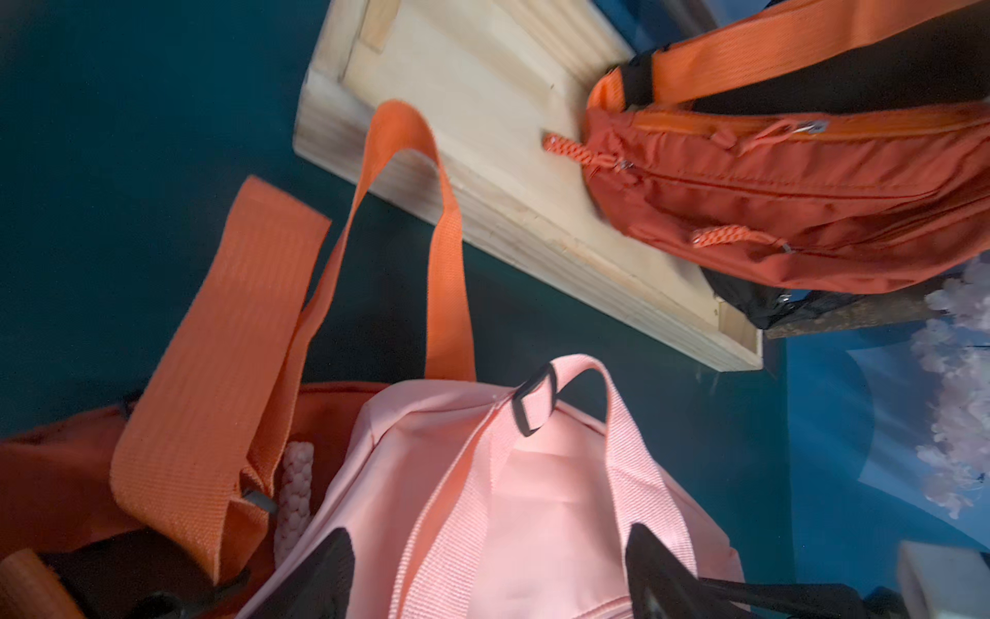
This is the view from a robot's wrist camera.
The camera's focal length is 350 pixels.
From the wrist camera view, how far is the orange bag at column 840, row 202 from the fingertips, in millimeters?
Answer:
324 mm
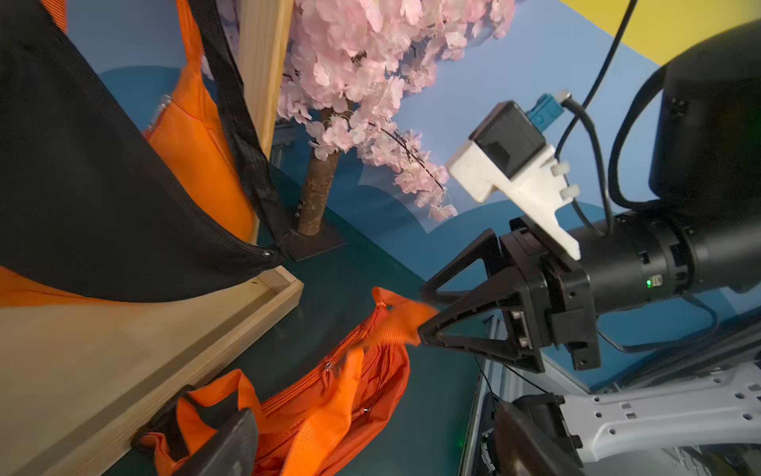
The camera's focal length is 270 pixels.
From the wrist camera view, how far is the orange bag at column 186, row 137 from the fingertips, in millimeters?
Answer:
285 mm
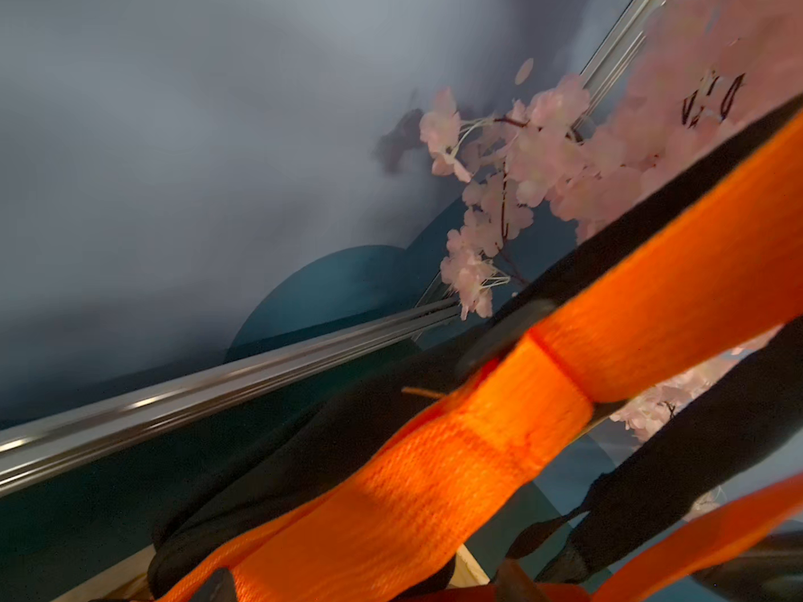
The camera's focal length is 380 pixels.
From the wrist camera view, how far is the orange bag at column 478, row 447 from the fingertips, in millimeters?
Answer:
40 mm
